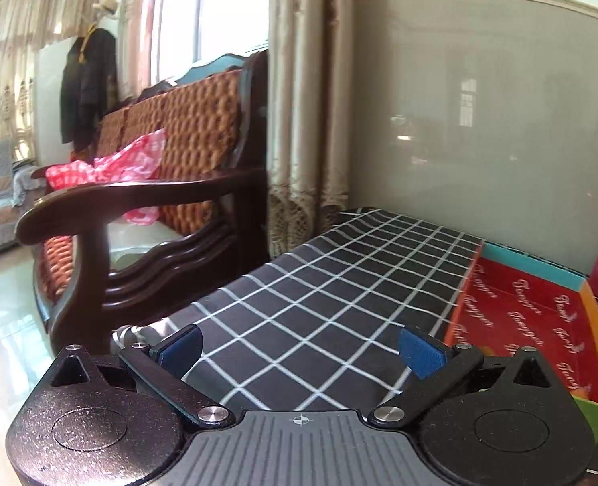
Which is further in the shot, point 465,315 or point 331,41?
point 331,41

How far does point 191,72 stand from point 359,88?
648mm

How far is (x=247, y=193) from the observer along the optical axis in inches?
27.42

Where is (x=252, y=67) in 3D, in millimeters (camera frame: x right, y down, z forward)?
(-113, -428, 637)

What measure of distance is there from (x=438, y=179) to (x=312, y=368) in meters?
0.489

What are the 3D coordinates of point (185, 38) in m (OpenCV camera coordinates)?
(-0.544, -0.989, 1.116)

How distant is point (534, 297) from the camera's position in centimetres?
29.5

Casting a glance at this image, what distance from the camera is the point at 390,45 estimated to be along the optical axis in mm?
530

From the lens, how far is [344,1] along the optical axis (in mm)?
472

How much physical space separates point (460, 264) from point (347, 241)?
17.9 cm

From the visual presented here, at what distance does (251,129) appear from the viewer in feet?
2.244

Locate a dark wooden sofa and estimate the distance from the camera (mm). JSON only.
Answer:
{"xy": [141, 203], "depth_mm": 481}

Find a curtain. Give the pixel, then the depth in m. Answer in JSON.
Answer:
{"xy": [306, 119], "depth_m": 0.557}

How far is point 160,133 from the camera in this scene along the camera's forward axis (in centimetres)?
92.1

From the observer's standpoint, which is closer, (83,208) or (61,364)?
(61,364)

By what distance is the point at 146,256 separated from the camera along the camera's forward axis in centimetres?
59.8

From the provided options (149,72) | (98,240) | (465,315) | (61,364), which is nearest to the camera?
(61,364)

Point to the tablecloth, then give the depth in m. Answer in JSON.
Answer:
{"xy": [322, 291], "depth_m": 0.331}

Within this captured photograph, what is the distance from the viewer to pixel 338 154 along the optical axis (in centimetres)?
60.7

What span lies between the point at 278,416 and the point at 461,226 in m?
0.597
